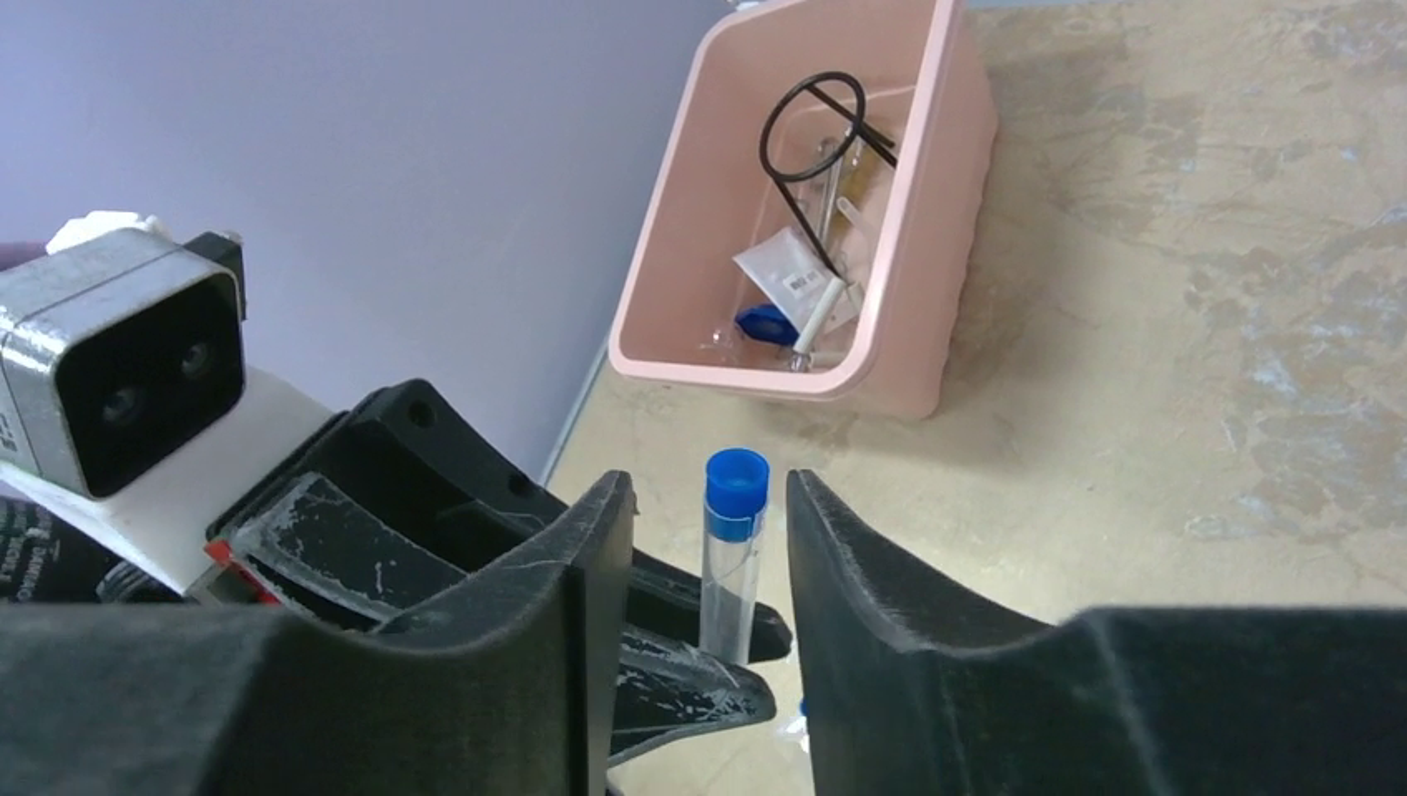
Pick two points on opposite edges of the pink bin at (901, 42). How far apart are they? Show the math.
Actual span ~ 22.6 cm
Edge pixels: (664, 159), (972, 227)
Apparent span = sqrt((972 - 664)**2 + (227 - 159)**2) = 315 px
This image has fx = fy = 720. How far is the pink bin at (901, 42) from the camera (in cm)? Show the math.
Distance from the camera = focal length * actual span / apparent span = 720 * 22.6 / 315 = 51.7 cm
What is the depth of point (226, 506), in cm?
16.7
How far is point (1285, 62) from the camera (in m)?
0.424
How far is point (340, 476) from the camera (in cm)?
17.6
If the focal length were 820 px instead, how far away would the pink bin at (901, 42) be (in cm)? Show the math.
Distance from the camera = focal length * actual span / apparent span = 820 * 22.6 / 315 = 58.8 cm
